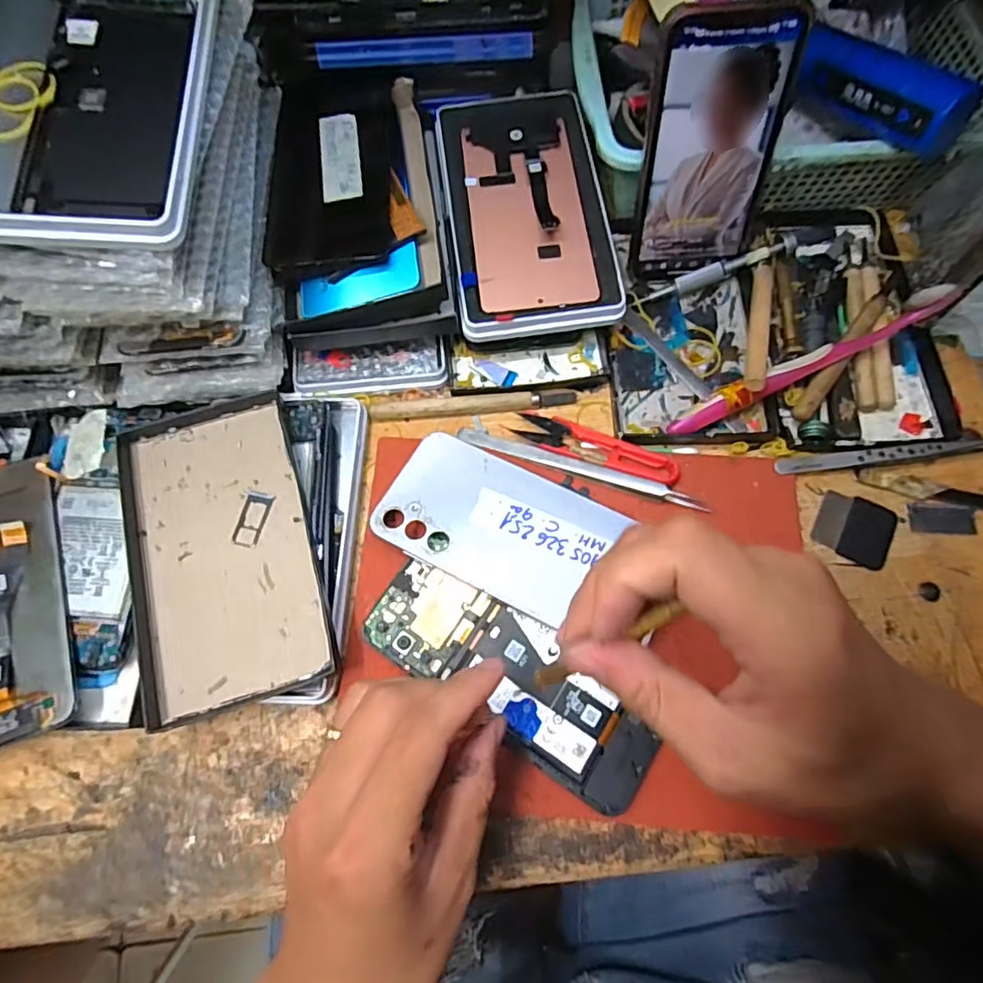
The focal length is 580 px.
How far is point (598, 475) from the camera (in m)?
0.345
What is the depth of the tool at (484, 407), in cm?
37.1
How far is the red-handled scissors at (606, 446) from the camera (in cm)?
35.2
